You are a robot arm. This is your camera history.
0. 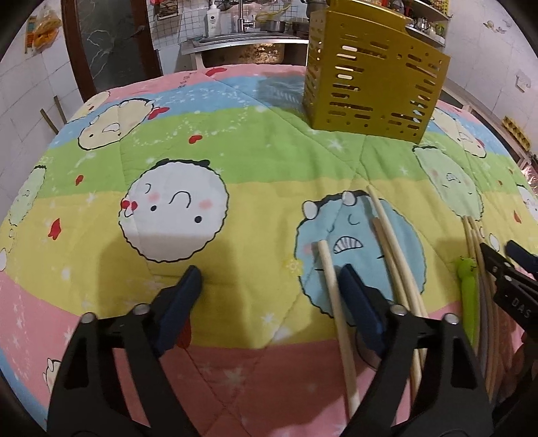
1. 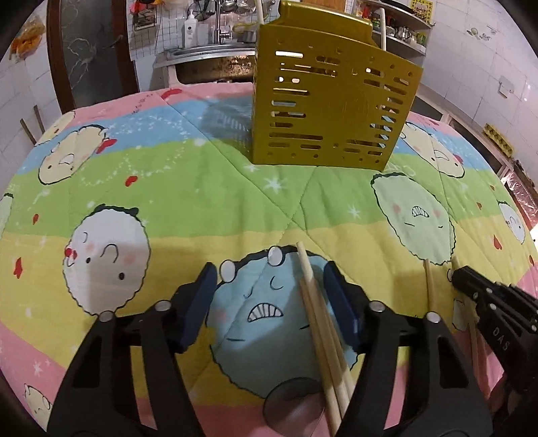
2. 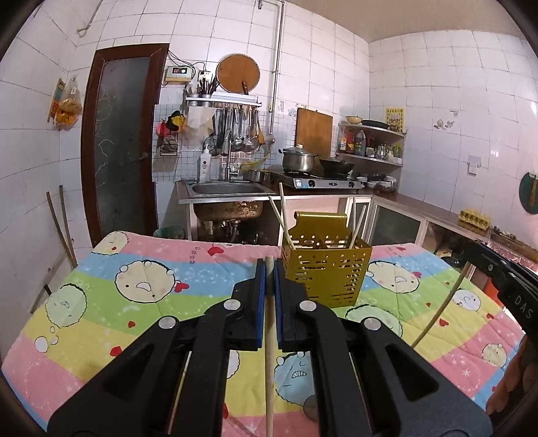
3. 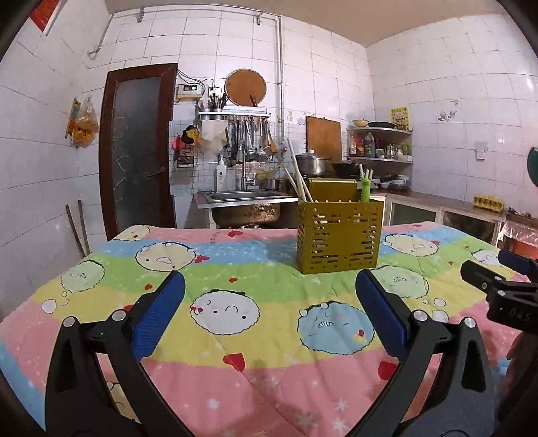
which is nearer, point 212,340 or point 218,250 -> point 212,340
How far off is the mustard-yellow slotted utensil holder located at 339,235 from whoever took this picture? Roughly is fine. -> 343mm
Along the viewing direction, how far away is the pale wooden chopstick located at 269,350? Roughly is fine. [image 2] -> 101mm
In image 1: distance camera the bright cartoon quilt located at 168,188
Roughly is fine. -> 164mm
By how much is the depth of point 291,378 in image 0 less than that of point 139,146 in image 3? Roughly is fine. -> 1264mm
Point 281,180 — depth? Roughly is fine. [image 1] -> 180mm
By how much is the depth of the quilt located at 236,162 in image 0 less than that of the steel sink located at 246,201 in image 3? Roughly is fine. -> 973mm
